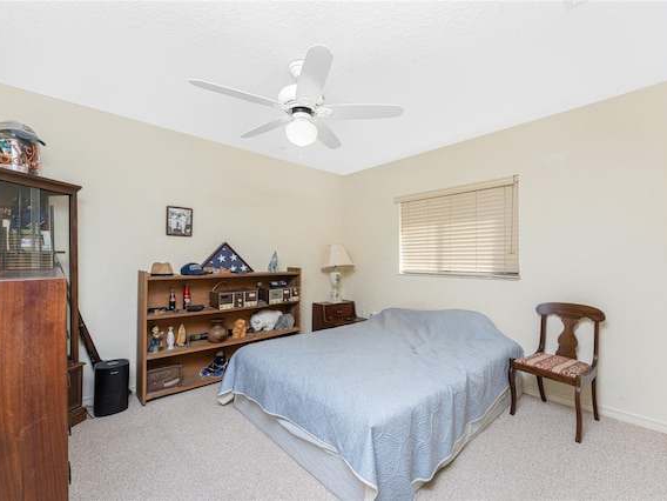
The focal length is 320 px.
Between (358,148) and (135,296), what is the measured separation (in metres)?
2.65

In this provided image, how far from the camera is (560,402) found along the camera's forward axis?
2.61 meters

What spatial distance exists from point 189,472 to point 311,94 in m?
2.25

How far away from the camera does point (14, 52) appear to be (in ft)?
6.64

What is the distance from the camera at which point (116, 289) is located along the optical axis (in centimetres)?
290

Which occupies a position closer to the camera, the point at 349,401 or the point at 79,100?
the point at 349,401

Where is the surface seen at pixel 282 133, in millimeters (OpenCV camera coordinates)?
(-496, -1150, 3195)

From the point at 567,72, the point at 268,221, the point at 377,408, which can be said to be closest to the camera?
the point at 377,408

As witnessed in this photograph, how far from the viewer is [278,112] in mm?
2683

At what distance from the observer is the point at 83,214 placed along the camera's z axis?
274 centimetres

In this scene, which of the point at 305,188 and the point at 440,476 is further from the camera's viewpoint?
the point at 305,188

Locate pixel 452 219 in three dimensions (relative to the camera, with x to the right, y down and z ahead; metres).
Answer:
(1.27, -0.33, 3.38)

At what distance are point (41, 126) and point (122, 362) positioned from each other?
6.41 ft

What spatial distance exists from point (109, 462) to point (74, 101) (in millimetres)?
2657

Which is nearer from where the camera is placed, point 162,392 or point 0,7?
point 0,7

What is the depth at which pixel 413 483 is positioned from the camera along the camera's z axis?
5.40ft

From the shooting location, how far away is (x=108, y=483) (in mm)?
1822

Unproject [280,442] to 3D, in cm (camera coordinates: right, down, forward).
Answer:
(-35, 126, 214)

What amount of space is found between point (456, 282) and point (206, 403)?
102 inches

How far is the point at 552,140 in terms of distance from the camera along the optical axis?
8.74 ft

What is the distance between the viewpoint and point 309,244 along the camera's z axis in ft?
14.1

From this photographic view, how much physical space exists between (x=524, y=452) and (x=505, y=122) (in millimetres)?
2585

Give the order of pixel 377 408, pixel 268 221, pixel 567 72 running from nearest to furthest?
pixel 377 408 → pixel 567 72 → pixel 268 221
